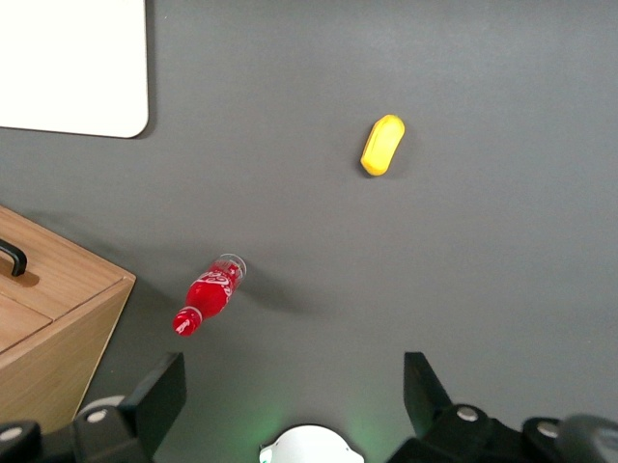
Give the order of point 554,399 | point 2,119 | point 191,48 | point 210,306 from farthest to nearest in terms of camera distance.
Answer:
point 554,399 > point 2,119 > point 191,48 > point 210,306

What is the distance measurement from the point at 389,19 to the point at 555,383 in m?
0.623

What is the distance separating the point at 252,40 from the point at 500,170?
0.390m

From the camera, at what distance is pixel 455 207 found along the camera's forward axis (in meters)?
0.545

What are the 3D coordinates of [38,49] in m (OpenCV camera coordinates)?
(-0.386, -0.256, 0.517)

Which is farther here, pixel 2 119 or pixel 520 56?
pixel 2 119

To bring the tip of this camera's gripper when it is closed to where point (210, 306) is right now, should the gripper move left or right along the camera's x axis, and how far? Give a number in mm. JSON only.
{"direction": "left", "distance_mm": 118}

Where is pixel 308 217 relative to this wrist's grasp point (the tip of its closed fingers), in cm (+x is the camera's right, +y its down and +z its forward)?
(0.2, -7.5, 40.5)

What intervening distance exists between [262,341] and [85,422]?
539 millimetres

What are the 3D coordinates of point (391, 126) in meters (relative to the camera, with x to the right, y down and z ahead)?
(0.101, -0.136, 0.481)

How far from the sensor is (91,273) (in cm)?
54.5

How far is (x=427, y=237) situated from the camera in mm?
559

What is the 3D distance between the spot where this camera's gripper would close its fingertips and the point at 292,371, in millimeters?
510

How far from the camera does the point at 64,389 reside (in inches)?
21.19

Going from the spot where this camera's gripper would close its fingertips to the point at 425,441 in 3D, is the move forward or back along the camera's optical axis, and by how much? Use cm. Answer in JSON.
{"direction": "back", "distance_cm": 7.0}

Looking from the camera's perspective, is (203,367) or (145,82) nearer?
(145,82)

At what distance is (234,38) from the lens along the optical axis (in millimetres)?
501

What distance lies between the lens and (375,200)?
548 mm

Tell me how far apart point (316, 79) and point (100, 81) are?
0.306 metres

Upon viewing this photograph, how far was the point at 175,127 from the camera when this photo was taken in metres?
0.537

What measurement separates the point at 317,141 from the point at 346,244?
0.160 meters

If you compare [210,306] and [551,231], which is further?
[551,231]

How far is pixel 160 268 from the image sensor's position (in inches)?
23.39

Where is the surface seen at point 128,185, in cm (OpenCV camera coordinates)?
(-28.0, -7.0, 56.2)

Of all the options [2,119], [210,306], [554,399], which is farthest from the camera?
[554,399]

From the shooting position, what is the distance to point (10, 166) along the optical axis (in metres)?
0.565

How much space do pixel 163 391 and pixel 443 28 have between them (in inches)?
20.94
